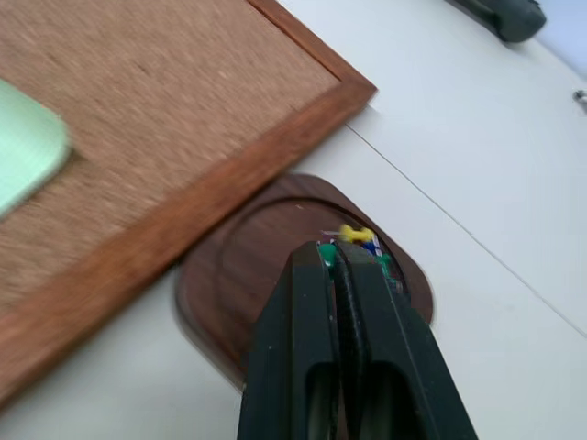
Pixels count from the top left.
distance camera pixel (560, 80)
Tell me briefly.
Looks like 429 mm.
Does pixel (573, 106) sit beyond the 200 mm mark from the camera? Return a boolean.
True
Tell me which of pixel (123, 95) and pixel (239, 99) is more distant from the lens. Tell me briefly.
Pixel (239, 99) lies farther out.
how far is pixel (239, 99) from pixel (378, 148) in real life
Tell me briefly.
That's roughly 88 mm.
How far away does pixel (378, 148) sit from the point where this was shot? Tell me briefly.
Estimated at 212 mm.
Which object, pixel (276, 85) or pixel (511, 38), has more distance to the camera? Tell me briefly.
It's pixel (511, 38).
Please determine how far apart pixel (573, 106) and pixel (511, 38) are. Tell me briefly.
Roughly 105 mm in a straight line.
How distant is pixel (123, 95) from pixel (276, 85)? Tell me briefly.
They're about 77 mm apart.
